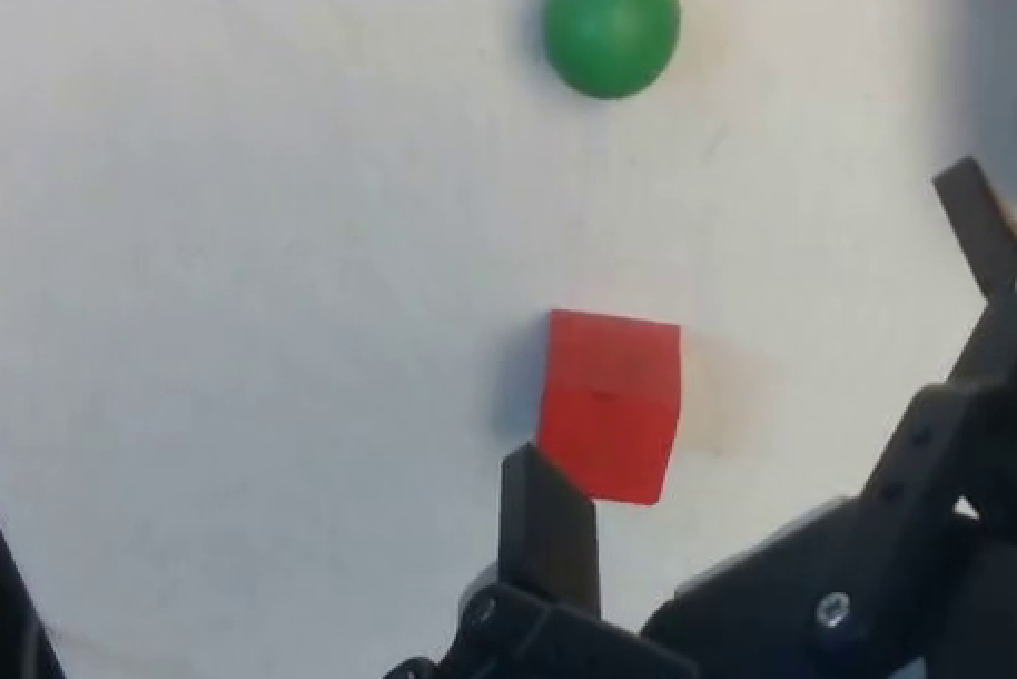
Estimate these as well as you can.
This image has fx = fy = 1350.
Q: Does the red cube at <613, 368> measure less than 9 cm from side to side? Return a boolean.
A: true
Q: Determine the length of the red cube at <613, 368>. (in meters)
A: 0.068 m
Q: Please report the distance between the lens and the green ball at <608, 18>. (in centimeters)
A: 39.7 cm
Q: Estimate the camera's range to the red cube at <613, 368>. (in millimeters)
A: 481 mm
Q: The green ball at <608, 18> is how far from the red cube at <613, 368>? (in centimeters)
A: 12.4 cm
